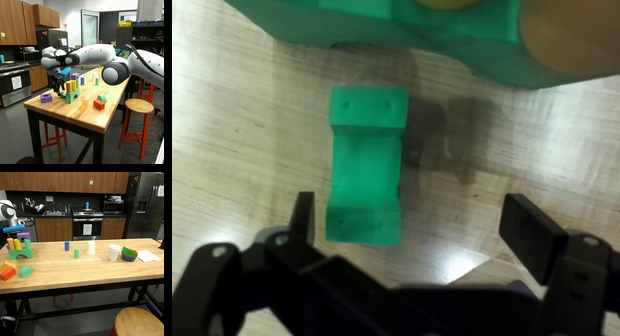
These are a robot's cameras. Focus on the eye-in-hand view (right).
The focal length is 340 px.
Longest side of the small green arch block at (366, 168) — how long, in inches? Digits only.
3.0
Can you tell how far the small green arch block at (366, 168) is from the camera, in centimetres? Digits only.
18.0
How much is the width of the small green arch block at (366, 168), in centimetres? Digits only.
3.6
